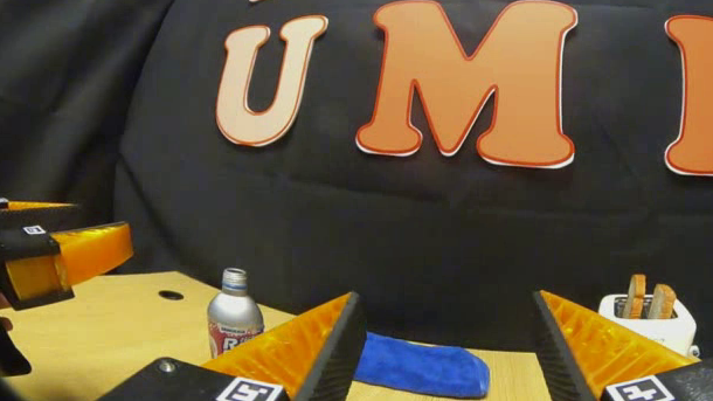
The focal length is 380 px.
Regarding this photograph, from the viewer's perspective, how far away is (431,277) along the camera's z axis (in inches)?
22.65

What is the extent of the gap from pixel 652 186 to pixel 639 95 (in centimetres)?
15.2

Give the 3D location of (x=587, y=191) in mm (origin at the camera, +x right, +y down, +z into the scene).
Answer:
(318, -4, 449)

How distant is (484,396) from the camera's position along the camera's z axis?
42.8 centimetres

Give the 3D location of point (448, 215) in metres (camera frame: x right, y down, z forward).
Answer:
(0.136, 0.028, 0.549)

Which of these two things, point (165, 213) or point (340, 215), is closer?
point (340, 215)

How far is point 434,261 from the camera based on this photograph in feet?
1.867

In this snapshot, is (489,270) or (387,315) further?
(387,315)

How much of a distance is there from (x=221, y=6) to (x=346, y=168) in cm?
60.7

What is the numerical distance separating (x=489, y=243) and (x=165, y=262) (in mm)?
746

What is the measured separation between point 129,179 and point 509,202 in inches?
36.58

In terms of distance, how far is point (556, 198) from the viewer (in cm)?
47.2

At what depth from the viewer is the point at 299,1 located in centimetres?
67.0

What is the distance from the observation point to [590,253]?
0.461 meters

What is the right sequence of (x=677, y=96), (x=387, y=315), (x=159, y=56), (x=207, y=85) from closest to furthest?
(x=677, y=96), (x=387, y=315), (x=207, y=85), (x=159, y=56)

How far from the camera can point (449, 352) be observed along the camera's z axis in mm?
539

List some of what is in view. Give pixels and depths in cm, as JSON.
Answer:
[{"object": "bottle", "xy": [234, 312], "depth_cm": 35.7}]

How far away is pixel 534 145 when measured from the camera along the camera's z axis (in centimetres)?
47.3
